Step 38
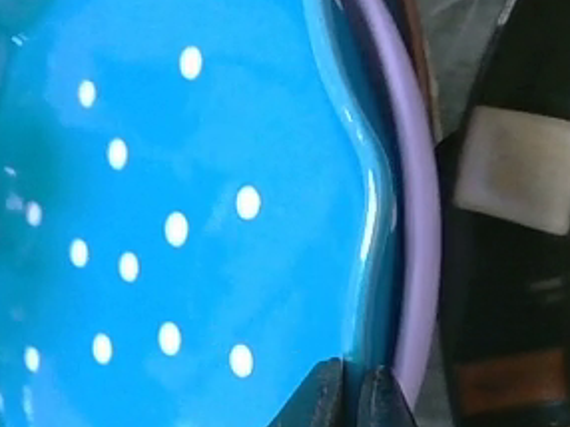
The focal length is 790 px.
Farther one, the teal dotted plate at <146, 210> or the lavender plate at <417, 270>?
Of the teal dotted plate at <146, 210> and the lavender plate at <417, 270>, the one sitting further away is the teal dotted plate.

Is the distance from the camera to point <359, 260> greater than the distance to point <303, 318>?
no

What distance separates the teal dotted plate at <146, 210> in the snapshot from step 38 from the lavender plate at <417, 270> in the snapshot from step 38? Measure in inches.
distance from the teal dotted plate at <146, 210> in the snapshot from step 38 to the lavender plate at <417, 270> in the snapshot from step 38 is roughly 3.8 in

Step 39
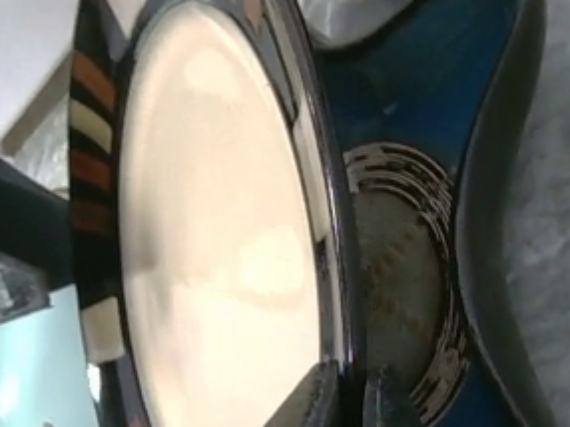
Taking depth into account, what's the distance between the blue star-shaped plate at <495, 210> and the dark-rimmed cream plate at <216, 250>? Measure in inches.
In the real scene, the blue star-shaped plate at <495, 210> and the dark-rimmed cream plate at <216, 250> are separated by 3.3 in, point to point.

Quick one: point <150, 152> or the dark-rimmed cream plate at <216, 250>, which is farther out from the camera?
In terms of distance to the camera, between the dark-rimmed cream plate at <216, 250> and point <150, 152> the larger belongs to point <150, 152>.

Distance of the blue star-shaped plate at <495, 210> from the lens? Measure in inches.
The estimated depth of the blue star-shaped plate at <495, 210> from the camera is 9.0 in.

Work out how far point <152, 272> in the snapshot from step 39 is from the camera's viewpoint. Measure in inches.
The camera's distance to point <152, 272> in the snapshot from step 39 comes out to 11.3 in.

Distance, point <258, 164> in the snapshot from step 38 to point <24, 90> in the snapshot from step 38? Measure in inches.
The straight-line distance between point <258, 164> in the snapshot from step 38 and point <24, 90> in the snapshot from step 38 is 4.3 in.

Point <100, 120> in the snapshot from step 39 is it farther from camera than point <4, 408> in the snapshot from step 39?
no

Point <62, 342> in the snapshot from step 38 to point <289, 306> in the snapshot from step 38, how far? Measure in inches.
The segment joining point <62, 342> in the snapshot from step 38 and point <289, 306> in the snapshot from step 38 has a length of 3.8 in.

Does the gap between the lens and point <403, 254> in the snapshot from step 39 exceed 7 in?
yes

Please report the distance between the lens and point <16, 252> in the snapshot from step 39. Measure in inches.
Point <16, 252> in the snapshot from step 39 has a depth from the camera of 13.4 in.

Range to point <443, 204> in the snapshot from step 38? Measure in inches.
The depth at point <443, 204> in the snapshot from step 38 is 6.7 in.

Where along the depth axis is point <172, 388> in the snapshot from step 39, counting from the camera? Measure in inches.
Point <172, 388> in the snapshot from step 39 is at a depth of 10.9 in.

